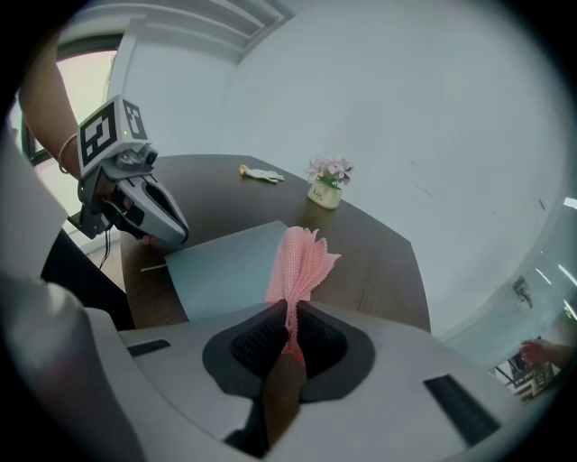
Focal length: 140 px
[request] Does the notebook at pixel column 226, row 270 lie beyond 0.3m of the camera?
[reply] No
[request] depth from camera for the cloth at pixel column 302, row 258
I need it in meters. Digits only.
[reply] 0.120
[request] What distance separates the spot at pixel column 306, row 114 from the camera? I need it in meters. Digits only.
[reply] 0.677
